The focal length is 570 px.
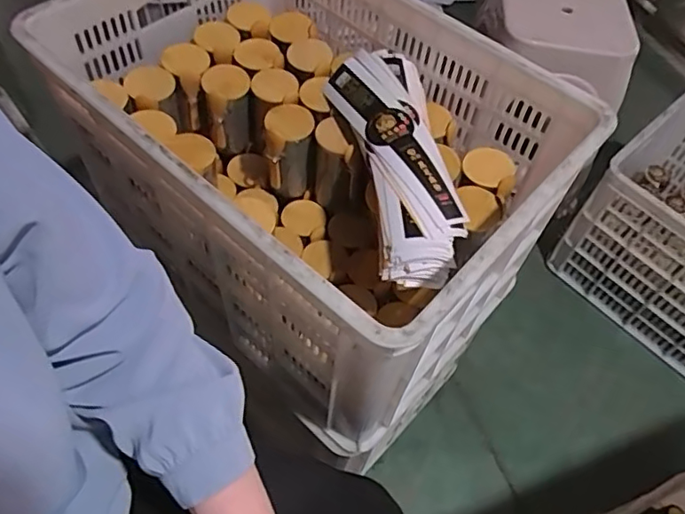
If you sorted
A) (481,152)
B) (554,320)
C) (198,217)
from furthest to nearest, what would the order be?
(554,320), (481,152), (198,217)

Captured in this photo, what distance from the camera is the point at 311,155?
825 millimetres

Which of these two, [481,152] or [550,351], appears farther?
[550,351]

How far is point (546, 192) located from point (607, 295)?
2.722ft

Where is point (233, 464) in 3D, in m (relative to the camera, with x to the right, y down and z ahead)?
(-0.080, 0.153, 0.416)

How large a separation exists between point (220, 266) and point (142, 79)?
1.021 ft

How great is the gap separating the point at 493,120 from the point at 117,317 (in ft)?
1.854

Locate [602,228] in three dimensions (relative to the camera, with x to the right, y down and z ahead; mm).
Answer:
(560, -61, 1216)

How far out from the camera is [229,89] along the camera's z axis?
772 millimetres

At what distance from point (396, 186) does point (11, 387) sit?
449mm

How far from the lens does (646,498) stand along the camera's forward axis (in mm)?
854

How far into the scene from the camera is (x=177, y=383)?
16.26 inches

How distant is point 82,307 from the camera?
0.375 meters

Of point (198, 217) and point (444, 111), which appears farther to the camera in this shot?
point (444, 111)

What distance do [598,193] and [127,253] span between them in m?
1.030

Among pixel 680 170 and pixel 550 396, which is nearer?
pixel 550 396

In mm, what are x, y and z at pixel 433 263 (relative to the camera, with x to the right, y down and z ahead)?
(99, 7, 617)

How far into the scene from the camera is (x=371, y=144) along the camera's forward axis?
0.694m

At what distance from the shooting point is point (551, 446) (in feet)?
3.705

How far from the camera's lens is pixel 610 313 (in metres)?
1.300

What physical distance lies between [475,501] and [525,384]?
268mm

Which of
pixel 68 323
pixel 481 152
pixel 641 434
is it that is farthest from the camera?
pixel 641 434

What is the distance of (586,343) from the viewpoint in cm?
124.9
